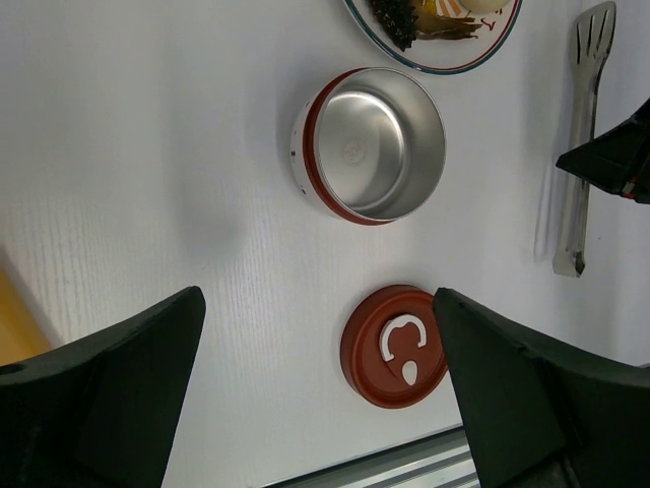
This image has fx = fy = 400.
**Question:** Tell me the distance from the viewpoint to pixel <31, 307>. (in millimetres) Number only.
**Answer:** 259

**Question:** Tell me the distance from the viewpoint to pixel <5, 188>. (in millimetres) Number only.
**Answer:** 247

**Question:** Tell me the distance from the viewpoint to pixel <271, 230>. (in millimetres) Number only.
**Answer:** 317

